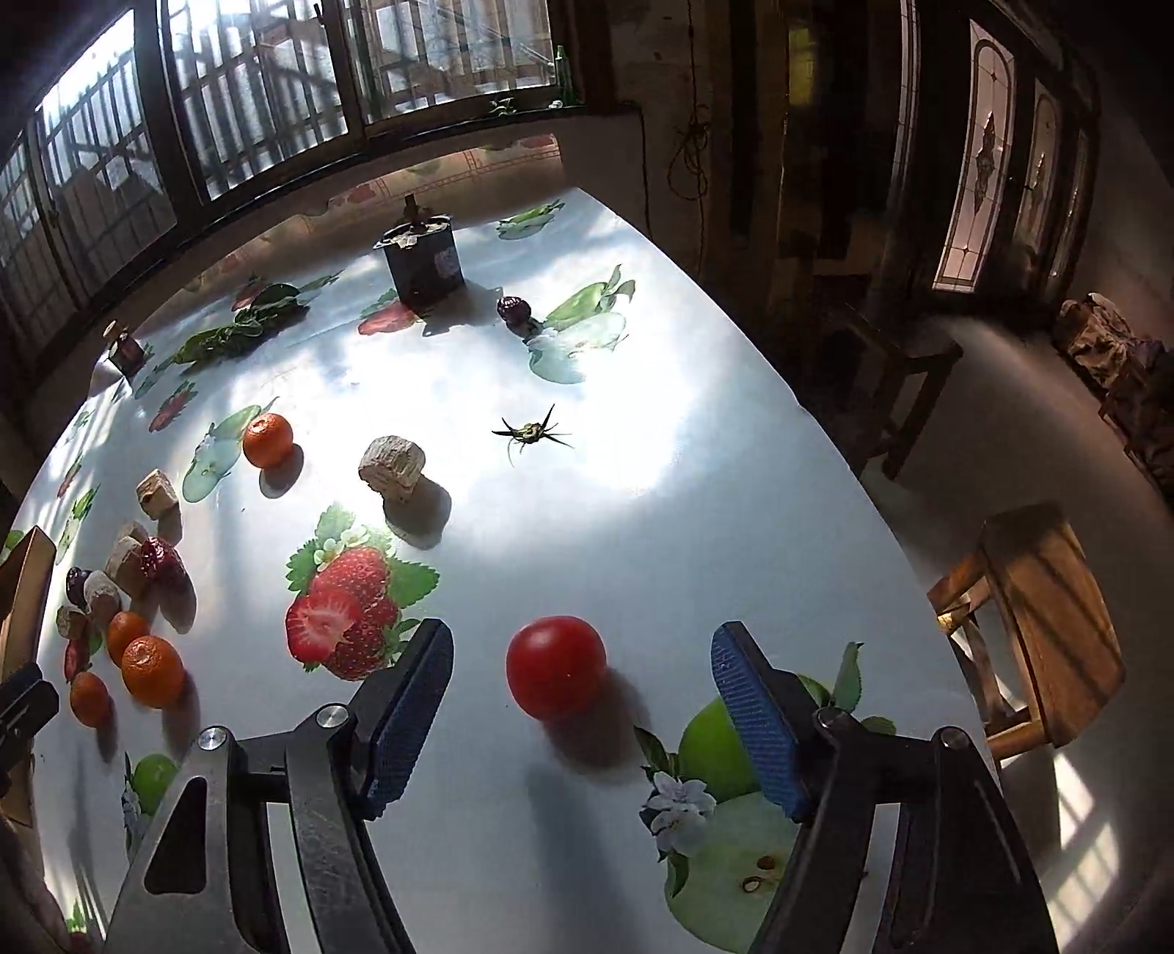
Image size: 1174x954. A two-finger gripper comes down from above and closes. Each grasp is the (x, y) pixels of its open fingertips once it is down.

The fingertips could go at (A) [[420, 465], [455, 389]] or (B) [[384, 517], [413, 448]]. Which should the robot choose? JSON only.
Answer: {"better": "B", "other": "finger_hits_object"}

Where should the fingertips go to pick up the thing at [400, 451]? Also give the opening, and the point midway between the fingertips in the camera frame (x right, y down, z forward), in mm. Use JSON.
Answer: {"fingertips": [[378, 528], [427, 437]], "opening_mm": 54, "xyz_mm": [-80, -12, 193]}

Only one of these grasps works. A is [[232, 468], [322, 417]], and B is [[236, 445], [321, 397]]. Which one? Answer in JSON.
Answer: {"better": "A", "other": "misses"}

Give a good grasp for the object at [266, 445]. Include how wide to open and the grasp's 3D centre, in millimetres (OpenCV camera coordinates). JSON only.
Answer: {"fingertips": [[236, 473], [316, 427]], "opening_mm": 63, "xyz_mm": [-181, -33, 221]}

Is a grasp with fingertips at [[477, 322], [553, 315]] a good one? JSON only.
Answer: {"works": true}

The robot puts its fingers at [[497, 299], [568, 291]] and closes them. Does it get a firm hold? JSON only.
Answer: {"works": false, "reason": "misses"}

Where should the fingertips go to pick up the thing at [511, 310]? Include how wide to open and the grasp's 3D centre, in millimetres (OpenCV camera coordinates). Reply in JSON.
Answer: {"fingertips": [[479, 335], [542, 298]], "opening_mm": 57, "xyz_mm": [-45, -127, 278]}

